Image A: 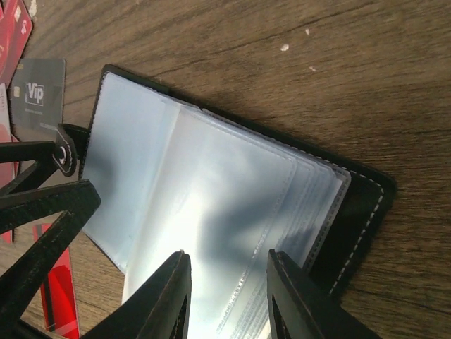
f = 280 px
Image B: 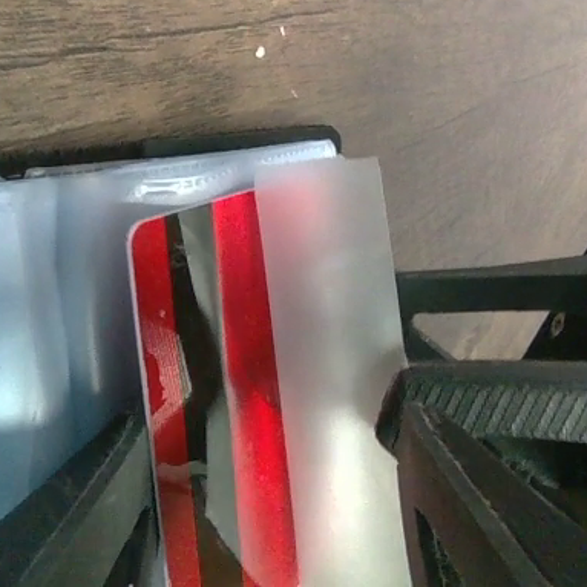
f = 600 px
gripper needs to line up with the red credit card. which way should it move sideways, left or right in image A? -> Left.
